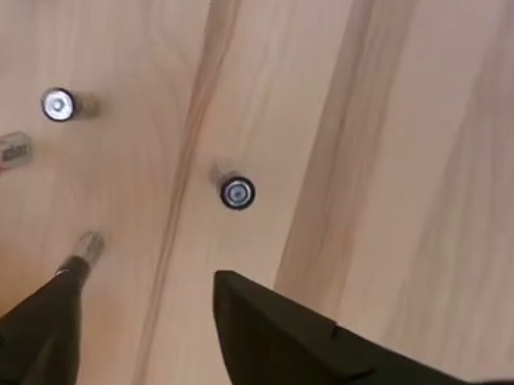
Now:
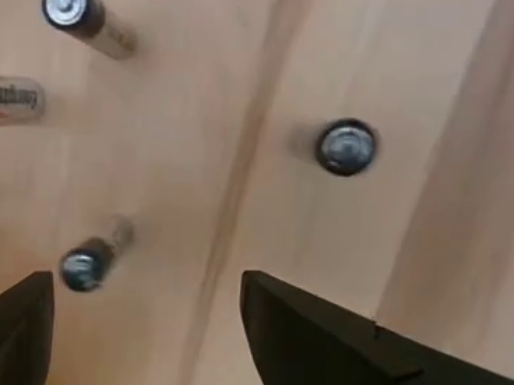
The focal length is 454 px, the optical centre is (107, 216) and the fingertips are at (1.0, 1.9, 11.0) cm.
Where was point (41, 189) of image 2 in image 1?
[29, 213]
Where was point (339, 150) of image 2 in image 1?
[233, 195]
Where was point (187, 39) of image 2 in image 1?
[136, 105]
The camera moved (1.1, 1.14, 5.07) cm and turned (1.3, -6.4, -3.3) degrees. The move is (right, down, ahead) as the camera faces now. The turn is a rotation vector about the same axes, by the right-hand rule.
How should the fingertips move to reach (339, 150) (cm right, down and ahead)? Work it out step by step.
In image 1: (233, 195)
Lens distortion: small
With the camera's turn undone = (233, 195) rotated by (-1.3, 6.4, 3.3) degrees = (290, 214)
Parallax in y = 214 − 150 = 64 px
Pixels from centre = 214 − 216 = -2 px
Depth = (focal length × move down − pixels from centre × move ahead) ÷ parallax = (454 × 1.14 − (-2) × 5.07) ÷ 64 = (517.56 − (-10.14)) ÷ 64 = 527.7 ÷ 64 = 8.2 cm
Right of the camera = (x − centre x) × depth ÷ focal length = (339 − 107) × 8.2 ÷ 454 = 4.2 cm
Down from the camera = (y − centre y) × depth ÷ focal length = (150 − 216) × 8.2 ÷ 454 = -1.2 cm
Offset = (right, down, depth) − fingertips = (4.2, -1.2, 8.2) − (1.0, 1.9, 11.0) = (3.2, -3.1, -2.8) cm
Would closing now pinch that exact spot? no
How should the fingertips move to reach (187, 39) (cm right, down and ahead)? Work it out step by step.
In image 1: (136, 105)
Lens distortion: small
With the camera's turn undone = (136, 105) rotated by (-1.3, 6.4, 3.3) degrees = (193, 118)
Parallax in y = 118 − 39 = 79 px
Pixels from centre = 118 − 216 = -98 px
Depth = (focal length × move down − pixels from centre × move ahead) ÷ parallax = (454 × 1.14 − (-98) × 5.07) ÷ 79 = (517.56 − (-496.86)) ÷ 79 = 1014.42 ÷ 79 = 12.8 cm
Right of the camera = (x − centre x) × depth ÷ focal length = (187 − 107) × 12.8 ÷ 454 = 2.3 cm
Down from the camera = (y − centre y) × depth ÷ focal length = (39 − 216) × 12.8 ÷ 454 = -5.0 cm
Offset = (right, down, depth) − fingertips = (2.3, -5.0, 12.8) − (1.0, 1.9, 11.0) = (1.3, -6.9, 1.8) cm
Would closing now pinch that exact spot? no
